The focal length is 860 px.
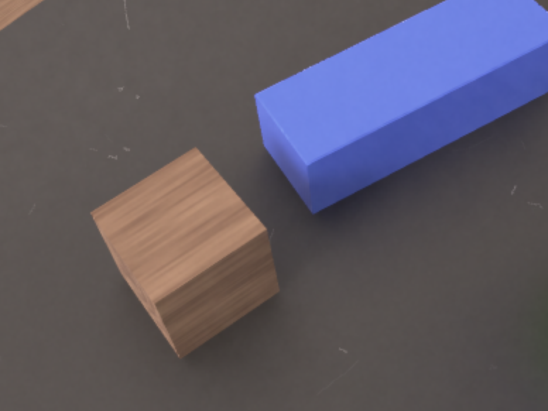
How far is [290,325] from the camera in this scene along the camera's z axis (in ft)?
0.694

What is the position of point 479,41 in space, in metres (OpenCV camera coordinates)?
(0.053, -0.042, 0.225)

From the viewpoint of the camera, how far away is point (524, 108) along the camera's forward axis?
0.240 meters

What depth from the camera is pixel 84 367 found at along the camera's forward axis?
8.29 inches

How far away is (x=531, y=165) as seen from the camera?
9.05 inches

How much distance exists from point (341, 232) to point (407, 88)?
40mm

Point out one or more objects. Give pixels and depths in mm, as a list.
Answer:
- cube (189, 250): 191 mm
- block (410, 91): 218 mm

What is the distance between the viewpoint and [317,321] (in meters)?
0.212

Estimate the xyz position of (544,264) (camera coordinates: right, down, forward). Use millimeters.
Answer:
(65, 14, 214)

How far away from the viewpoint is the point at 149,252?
19.2 cm

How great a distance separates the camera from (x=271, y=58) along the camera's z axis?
260 mm

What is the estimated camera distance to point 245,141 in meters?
0.244
